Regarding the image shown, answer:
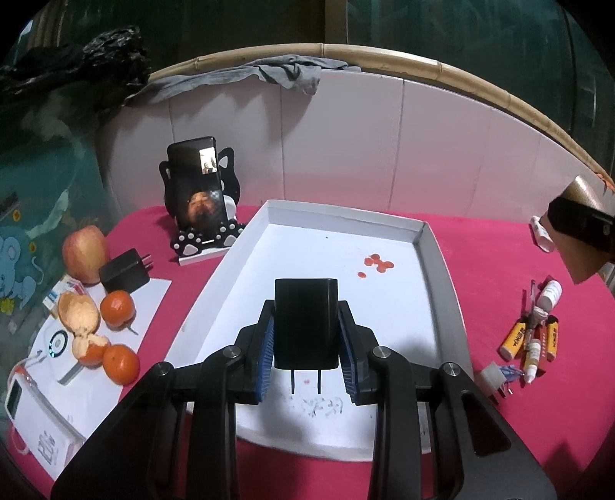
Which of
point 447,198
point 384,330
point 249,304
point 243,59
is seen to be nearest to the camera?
point 384,330

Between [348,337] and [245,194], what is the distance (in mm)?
374

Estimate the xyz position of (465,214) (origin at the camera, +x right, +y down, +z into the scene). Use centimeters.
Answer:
(35.1, -8.1, 42.1)

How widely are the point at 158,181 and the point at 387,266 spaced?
0.436 m

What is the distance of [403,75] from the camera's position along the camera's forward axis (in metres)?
0.303

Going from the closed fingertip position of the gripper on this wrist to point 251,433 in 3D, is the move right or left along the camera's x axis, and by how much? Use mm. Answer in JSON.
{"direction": "left", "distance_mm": 40}

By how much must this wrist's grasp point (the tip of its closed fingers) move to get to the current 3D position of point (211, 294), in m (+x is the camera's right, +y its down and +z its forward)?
(-0.094, 0.009, 0.095)

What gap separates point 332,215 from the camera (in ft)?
1.161

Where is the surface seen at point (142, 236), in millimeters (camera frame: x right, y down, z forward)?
(-284, -27, 348)

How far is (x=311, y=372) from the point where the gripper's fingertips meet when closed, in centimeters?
9.5

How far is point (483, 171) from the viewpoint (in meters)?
0.361

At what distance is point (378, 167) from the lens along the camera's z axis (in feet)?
1.245

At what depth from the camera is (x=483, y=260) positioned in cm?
31.3

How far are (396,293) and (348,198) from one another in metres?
0.212

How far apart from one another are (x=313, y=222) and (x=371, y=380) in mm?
310

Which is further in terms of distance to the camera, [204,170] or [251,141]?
[251,141]

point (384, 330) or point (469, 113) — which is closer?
point (384, 330)

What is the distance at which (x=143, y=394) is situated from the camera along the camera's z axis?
5.0cm

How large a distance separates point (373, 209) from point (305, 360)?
0.378 meters

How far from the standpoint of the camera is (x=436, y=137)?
0.336 m

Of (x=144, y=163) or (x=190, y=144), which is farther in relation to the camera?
(x=144, y=163)

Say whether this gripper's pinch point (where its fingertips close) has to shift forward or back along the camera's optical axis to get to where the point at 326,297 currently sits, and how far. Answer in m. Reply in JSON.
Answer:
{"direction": "back", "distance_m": 0.027}

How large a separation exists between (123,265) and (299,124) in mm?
329

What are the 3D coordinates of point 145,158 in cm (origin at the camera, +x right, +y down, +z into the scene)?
(-30.4, -18.0, 35.6)

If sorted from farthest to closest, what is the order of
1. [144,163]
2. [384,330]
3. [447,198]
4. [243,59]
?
[447,198]
[144,163]
[243,59]
[384,330]

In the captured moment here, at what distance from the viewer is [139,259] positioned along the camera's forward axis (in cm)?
25.0

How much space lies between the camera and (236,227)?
0.306 metres
